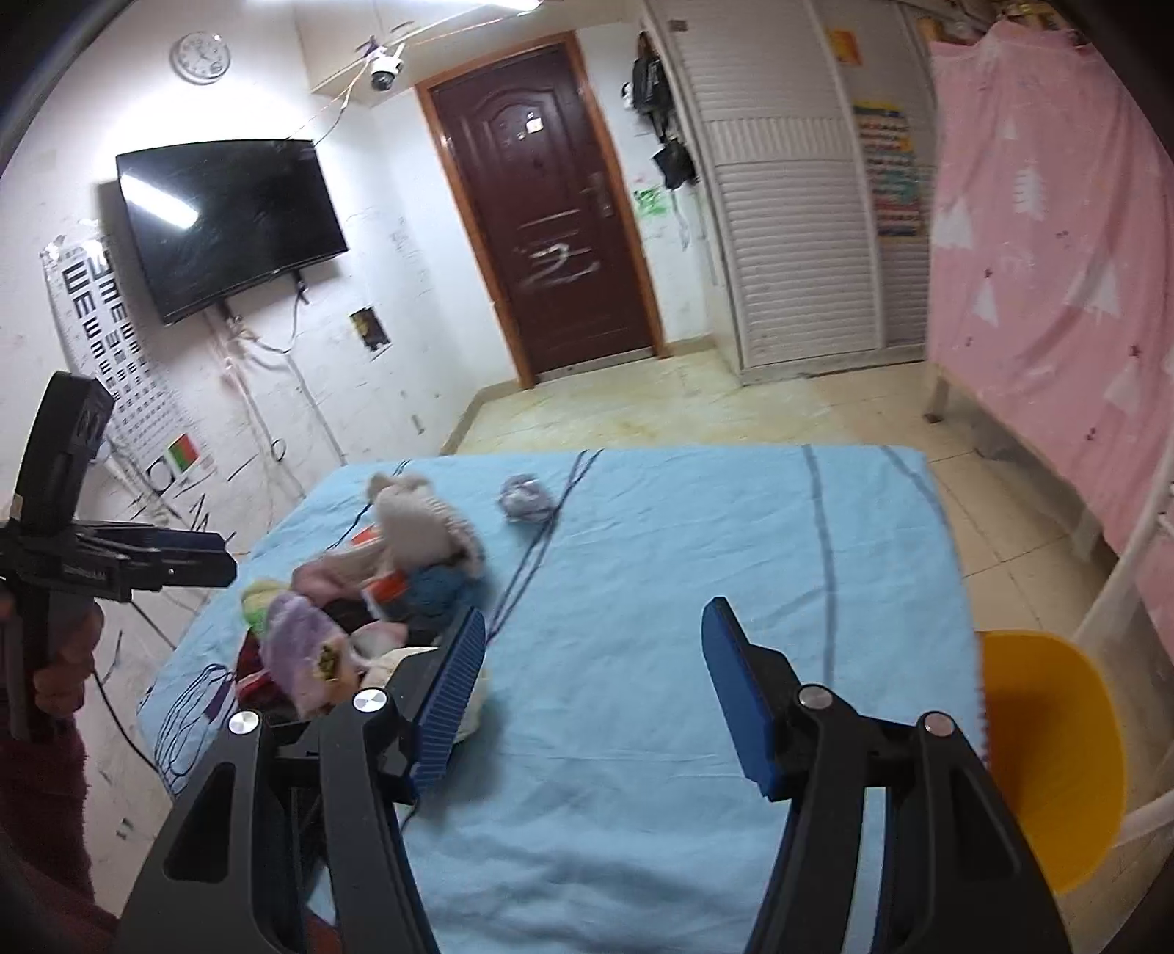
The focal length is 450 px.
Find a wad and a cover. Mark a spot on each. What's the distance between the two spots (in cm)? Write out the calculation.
Wad: pixel (524, 499), depth: about 28.6 cm
Cover: pixel (698, 528), depth: about 25.1 cm
Difference across the image: about 10.4 cm
Depth difference = 28.6 - 25.1 = 3.5 cm
Total distance = sqrt(difference across the image^2 + depth difference^2) = sqrt(10.4^2 + 3.5^2) = 11.0 cm
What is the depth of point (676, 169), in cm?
142.8
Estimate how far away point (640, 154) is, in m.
1.81
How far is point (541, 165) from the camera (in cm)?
191.0
